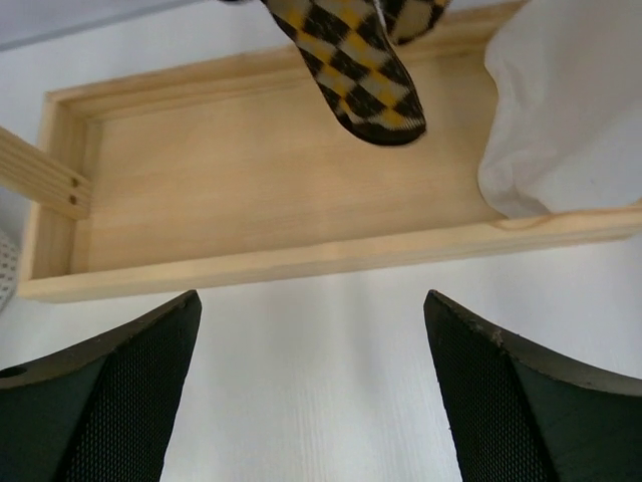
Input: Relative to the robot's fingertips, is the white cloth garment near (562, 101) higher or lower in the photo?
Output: higher
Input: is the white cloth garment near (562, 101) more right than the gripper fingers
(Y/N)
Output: Y
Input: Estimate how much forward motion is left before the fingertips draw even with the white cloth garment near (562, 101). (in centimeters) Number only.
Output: 19.4
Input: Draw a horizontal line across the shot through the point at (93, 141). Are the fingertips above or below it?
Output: below
